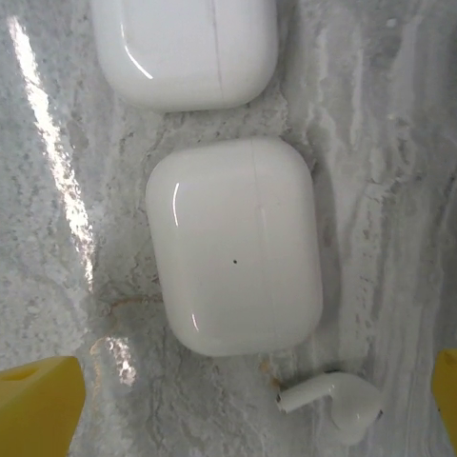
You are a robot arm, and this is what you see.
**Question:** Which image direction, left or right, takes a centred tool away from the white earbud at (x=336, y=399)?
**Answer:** left

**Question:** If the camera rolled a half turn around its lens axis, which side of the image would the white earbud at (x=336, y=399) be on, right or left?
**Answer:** left

